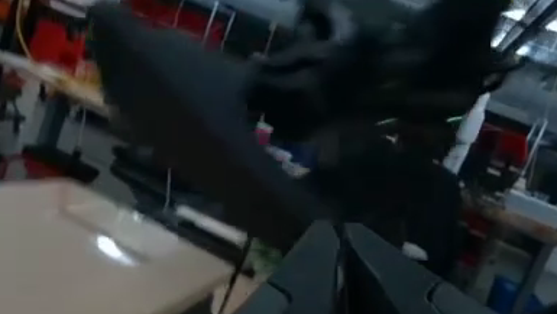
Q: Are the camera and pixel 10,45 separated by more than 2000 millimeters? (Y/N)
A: Y.
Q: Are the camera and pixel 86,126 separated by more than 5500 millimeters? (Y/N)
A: N.
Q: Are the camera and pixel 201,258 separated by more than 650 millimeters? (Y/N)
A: N.
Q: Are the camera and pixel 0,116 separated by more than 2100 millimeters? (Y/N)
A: Y.
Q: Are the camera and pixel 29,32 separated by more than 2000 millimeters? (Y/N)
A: Y.
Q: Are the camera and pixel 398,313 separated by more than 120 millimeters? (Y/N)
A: N.
